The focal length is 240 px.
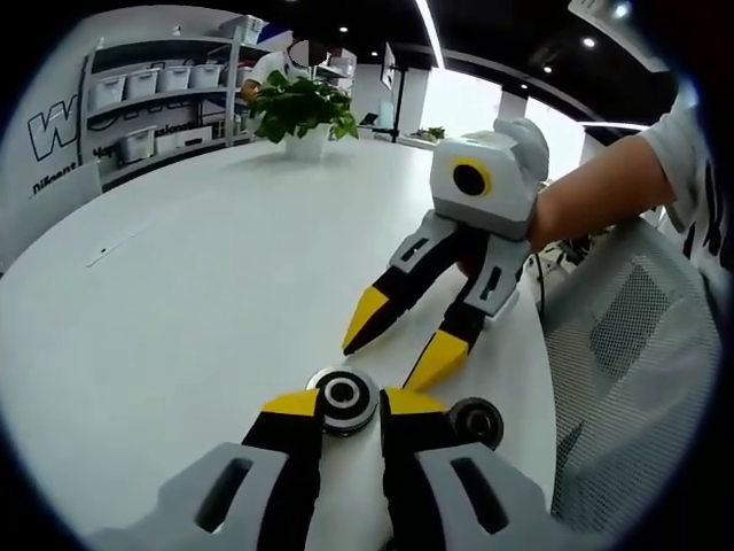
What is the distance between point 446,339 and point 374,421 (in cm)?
6.7

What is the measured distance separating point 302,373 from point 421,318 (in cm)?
11.2

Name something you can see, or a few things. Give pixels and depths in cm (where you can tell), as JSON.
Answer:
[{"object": "wheel", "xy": [345, 397], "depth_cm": 12.3}, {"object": "potted plant", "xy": [301, 109], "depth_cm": 56.6}, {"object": "mesh chair", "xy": [637, 346]}]

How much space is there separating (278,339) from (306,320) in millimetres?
29

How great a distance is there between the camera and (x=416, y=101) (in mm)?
4215

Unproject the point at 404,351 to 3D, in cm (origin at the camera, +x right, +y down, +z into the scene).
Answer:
(3.2, 5.5, 17.7)

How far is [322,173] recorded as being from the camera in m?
0.567

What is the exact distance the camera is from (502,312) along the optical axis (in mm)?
130

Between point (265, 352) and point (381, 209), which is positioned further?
point (381, 209)

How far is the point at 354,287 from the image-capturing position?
9.06 inches

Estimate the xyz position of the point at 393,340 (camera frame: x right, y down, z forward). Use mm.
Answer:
(25, 48, 185)

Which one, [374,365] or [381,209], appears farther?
[381,209]

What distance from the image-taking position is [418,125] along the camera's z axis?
4499 mm

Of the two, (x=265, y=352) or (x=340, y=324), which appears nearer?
(x=265, y=352)

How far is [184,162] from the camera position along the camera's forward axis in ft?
2.322

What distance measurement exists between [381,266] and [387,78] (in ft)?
6.547

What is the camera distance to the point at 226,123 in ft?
5.566

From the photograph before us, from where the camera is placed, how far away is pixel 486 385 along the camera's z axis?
157 mm
